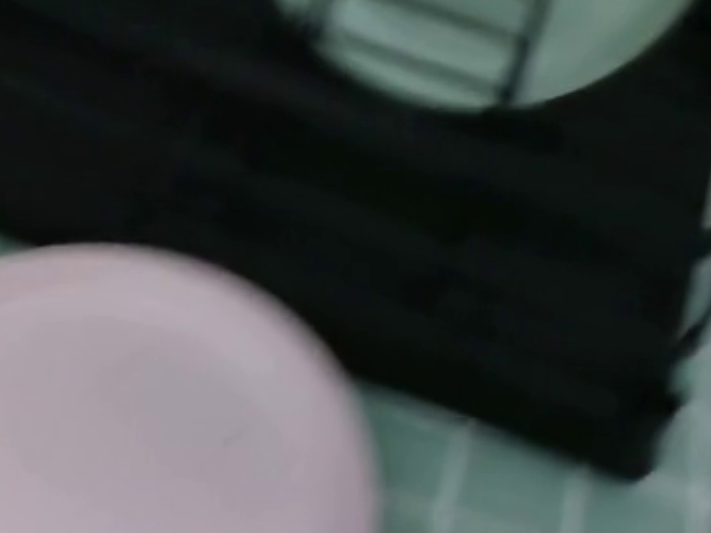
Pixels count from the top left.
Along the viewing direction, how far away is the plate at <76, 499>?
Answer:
0.40 m
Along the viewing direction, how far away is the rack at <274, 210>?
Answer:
0.49 m
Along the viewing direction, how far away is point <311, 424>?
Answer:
0.43 m
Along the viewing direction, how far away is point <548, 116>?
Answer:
0.56 m
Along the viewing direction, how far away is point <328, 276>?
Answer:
0.48 m
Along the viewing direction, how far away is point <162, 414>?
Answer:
0.42 m
